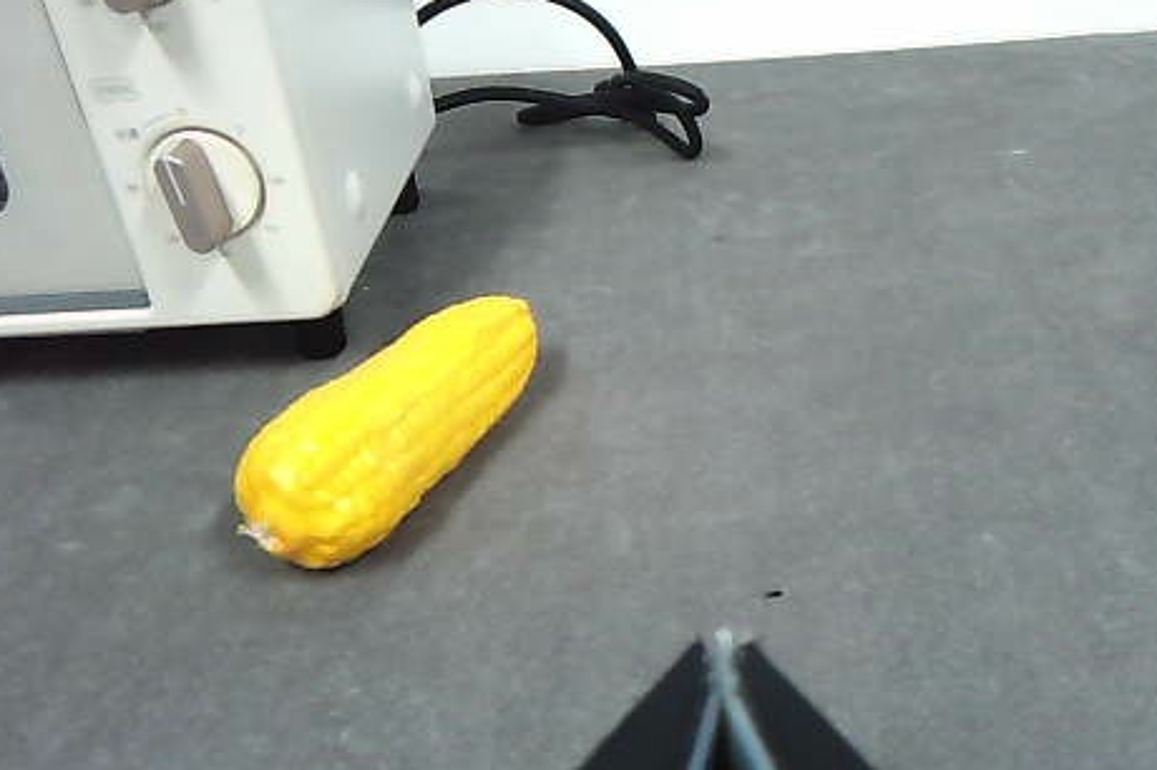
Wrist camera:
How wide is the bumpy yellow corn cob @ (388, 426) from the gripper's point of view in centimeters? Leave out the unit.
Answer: 4.3
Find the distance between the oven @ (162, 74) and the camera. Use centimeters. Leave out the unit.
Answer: 35.0
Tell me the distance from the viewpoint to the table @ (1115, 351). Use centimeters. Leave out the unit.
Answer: 41.7
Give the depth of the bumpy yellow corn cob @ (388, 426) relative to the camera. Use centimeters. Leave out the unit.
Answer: 32.8
